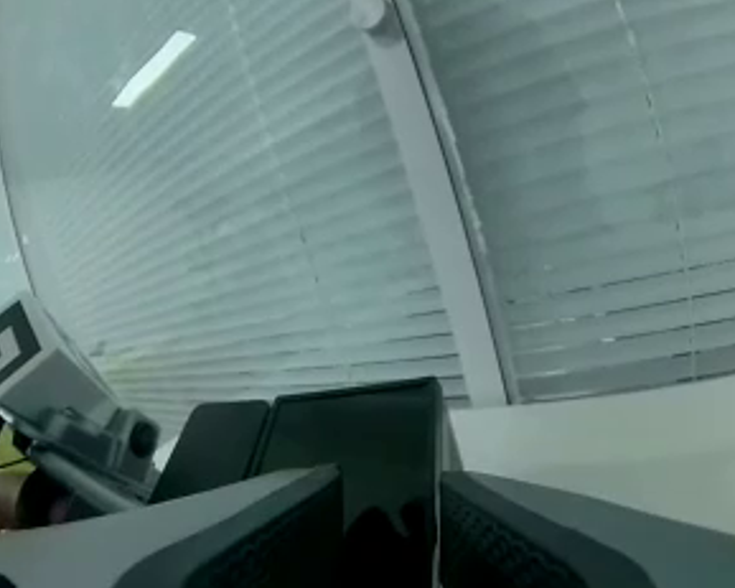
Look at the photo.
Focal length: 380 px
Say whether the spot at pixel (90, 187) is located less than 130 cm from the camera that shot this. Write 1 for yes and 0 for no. 1
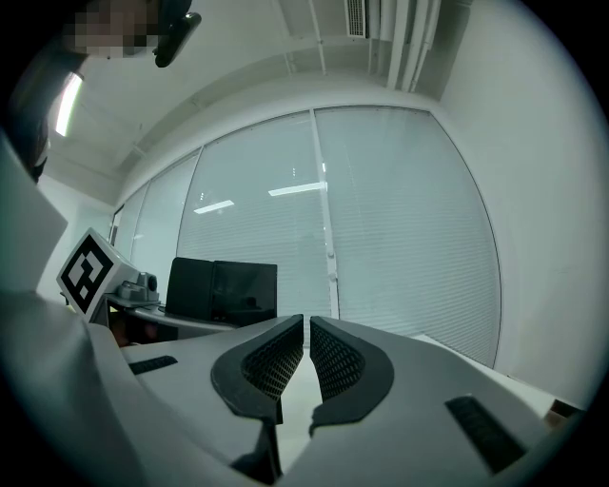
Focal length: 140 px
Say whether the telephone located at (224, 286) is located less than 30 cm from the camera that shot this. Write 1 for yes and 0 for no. 1
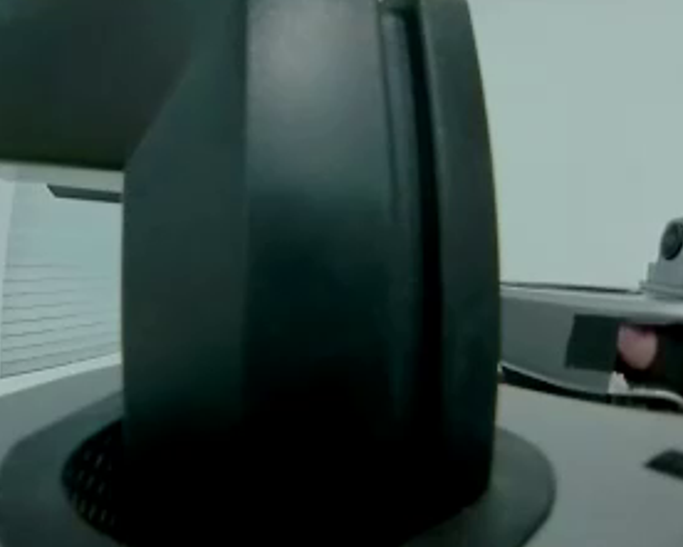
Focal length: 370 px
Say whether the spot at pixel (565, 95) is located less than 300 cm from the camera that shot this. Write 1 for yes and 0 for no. 1
